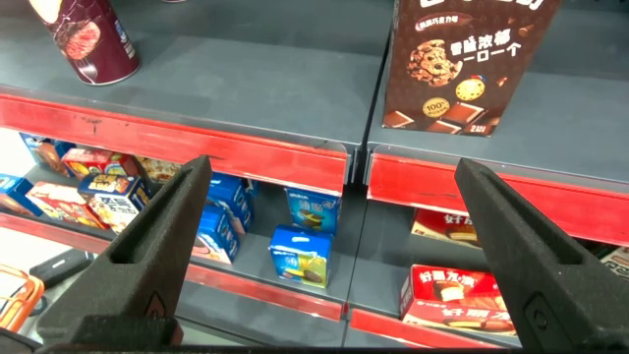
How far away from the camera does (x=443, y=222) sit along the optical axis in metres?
0.632

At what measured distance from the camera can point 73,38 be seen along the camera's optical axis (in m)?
0.311

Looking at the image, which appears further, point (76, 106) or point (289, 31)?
point (289, 31)

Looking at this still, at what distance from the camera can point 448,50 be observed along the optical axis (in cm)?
22.2

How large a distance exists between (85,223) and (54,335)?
2.595 feet

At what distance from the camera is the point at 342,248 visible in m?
0.672

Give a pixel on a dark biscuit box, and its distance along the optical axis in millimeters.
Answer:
(462, 59), 226 millimeters

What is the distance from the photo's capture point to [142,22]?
44.0cm

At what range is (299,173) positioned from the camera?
0.296m

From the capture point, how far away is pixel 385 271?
2.086 feet

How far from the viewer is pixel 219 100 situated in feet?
1.055

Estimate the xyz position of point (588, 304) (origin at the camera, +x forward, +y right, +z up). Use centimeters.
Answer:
(6.6, 5.7, -2.7)

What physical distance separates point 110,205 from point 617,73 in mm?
764

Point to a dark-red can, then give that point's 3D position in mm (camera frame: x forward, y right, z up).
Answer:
[85, 39], at (314, -224, 134)

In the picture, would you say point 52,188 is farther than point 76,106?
Yes

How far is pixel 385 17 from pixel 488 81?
23.2cm

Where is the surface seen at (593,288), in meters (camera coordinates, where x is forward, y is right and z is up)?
(0.070, 0.061, -0.025)

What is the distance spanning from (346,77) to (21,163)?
89.6 centimetres

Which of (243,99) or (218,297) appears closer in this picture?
(243,99)
